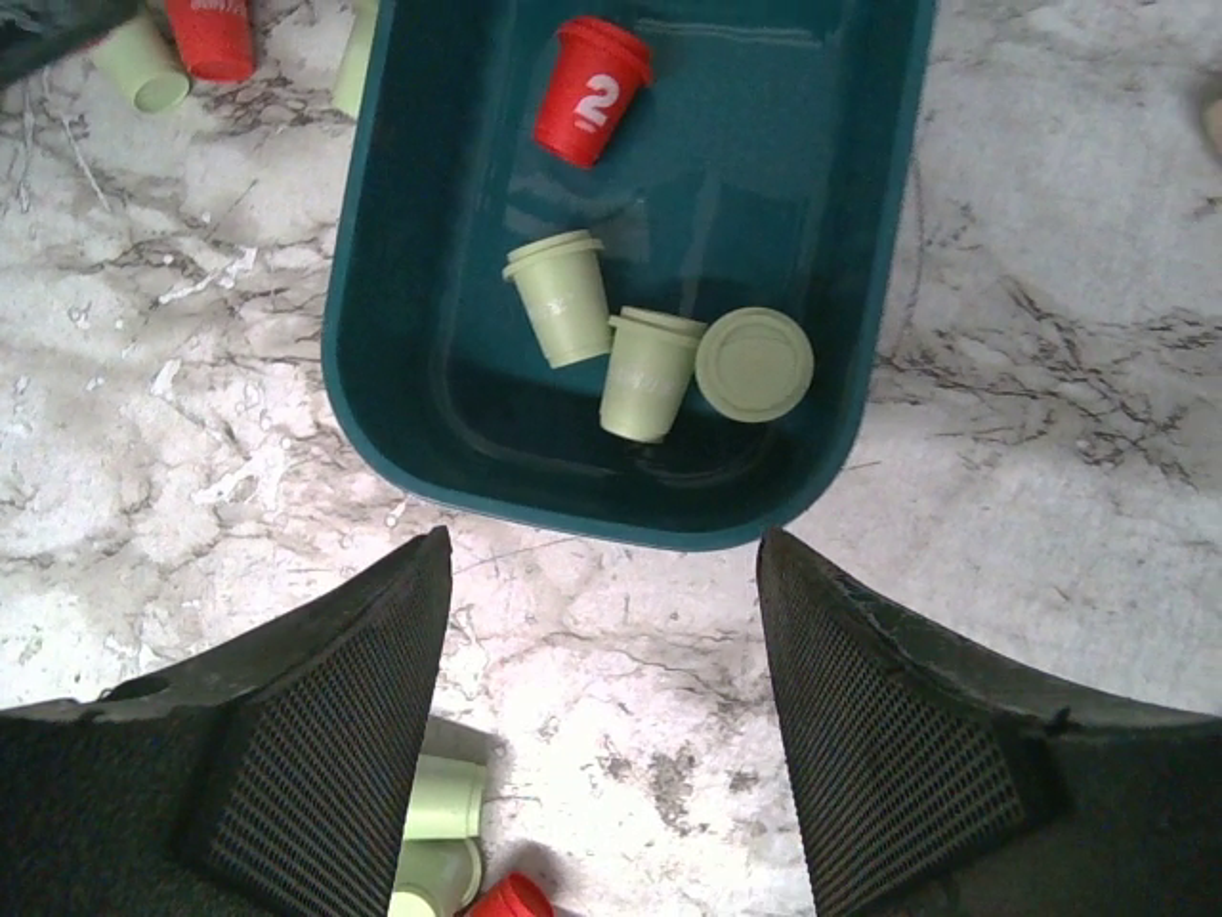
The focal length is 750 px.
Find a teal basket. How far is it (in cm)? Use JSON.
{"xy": [745, 186], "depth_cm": 27.7}
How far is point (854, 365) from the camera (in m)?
0.212
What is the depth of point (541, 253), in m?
0.248
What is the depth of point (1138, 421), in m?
0.264
